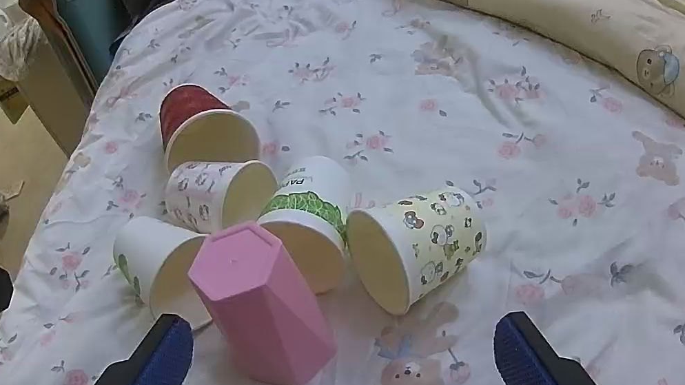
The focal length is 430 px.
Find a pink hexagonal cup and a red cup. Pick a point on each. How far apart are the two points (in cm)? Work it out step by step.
Pink hexagonal cup: pixel (242, 272), depth ≈ 20.5 cm
Red cup: pixel (200, 129), depth ≈ 32.6 cm
Gap across the image ≈ 11.4 cm
Depth gap = 32.6 - 20.5 = 12.1 cm
Straight-line distance = √(gap across the image² + depth gap²) = √(11.4² + 12.1²) = 16.6 cm
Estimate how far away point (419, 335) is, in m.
0.26
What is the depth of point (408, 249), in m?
0.23
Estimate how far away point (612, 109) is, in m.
0.34
